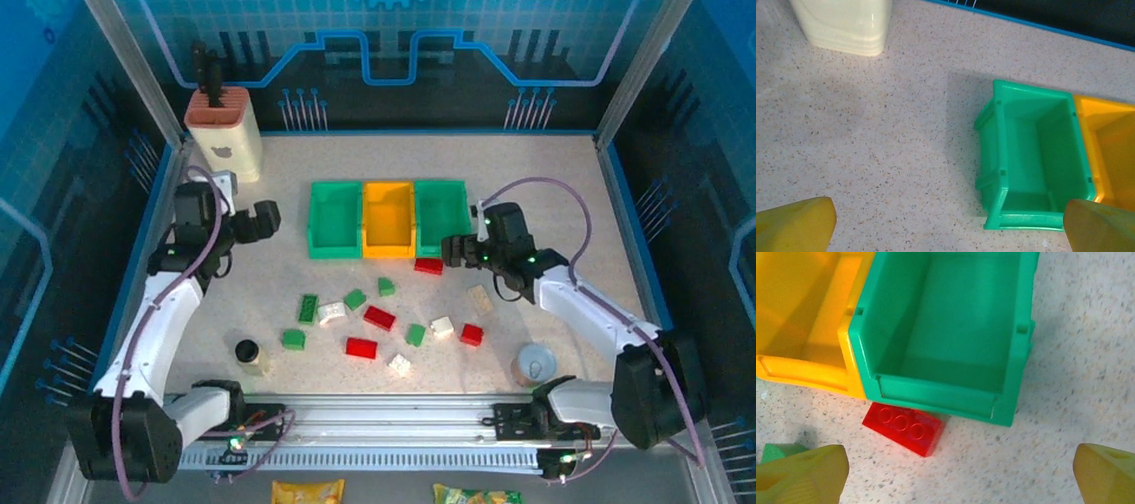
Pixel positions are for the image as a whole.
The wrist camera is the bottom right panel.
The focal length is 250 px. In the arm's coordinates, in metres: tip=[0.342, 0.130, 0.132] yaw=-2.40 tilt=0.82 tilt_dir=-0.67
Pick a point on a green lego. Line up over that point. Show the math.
Green lego: pixel (780, 451)
Spot straight below the gripper: (984, 456)
Error right in the picture ~ -0.171 m
Error up in the picture ~ 0.005 m
Picture right, in the arm's axes = (cos(yaw), sin(yaw)) = (cos(-2.40), sin(-2.40)) = (-0.737, -0.675)
Picture up, in the arm's axes = (-sin(yaw), cos(yaw)) = (0.675, -0.737)
Move = error right * picture right + error up * picture up = -0.171 * (-0.737, -0.675) + 0.005 * (0.675, -0.737) = (0.129, 0.112) m
New position = tip + move = (0.342, 0.130) + (0.129, 0.112) = (0.471, 0.242) m
Length of the move = sqrt(0.129**2 + 0.112**2) = 0.171 m
Lined up already (within 0.02 m)? 0.171 >= 0.02, so no
